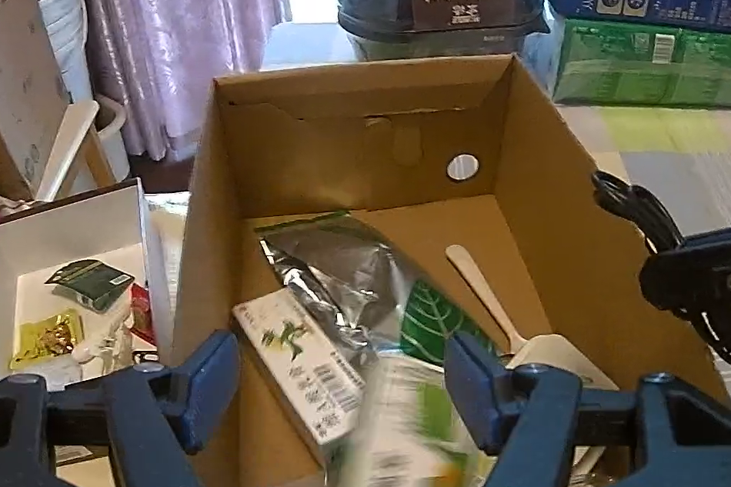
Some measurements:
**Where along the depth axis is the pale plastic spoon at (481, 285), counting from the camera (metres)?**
Depth: 0.384 m.

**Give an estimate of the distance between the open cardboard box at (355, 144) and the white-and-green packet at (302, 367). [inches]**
Best guess: 6.8 in.

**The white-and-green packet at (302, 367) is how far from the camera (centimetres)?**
Roughly 30.2 cm.

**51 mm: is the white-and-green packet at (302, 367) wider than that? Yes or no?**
No.

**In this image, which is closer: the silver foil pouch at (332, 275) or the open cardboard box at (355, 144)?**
The silver foil pouch is nearer the lens.

